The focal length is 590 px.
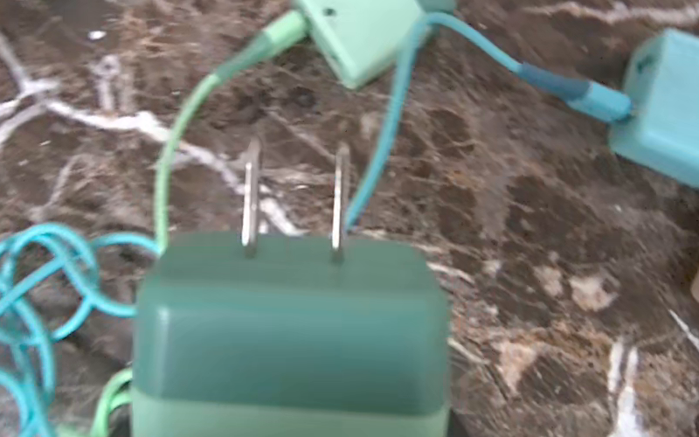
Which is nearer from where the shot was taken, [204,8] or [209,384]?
[209,384]

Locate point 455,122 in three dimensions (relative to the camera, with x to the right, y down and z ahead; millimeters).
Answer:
(38, -34, 221)

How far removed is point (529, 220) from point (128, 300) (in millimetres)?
145

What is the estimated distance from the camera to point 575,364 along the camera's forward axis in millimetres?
222

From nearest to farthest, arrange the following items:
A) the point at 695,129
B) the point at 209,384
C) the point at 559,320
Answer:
1. the point at 209,384
2. the point at 695,129
3. the point at 559,320

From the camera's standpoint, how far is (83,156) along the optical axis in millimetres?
208

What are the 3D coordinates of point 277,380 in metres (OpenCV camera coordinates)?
(-0.009, 0.018, 0.076)

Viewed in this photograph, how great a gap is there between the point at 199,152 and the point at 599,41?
0.510 feet

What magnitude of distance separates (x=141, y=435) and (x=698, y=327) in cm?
20.7

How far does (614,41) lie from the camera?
227 millimetres

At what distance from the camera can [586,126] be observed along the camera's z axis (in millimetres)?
225

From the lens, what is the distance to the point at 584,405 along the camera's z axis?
0.221 m

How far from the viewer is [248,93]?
214 mm

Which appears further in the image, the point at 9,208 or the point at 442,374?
the point at 9,208

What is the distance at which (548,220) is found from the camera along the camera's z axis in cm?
22.2

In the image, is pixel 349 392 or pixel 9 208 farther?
pixel 9 208

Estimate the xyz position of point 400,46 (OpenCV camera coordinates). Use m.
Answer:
(0.017, -0.054, 0.194)

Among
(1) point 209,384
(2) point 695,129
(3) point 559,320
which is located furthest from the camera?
(3) point 559,320

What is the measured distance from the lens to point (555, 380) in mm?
221

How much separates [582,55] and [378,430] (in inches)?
7.41

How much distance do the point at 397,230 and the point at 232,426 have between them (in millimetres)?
145

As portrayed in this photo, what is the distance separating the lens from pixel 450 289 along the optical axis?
0.218 meters

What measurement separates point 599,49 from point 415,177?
0.084m
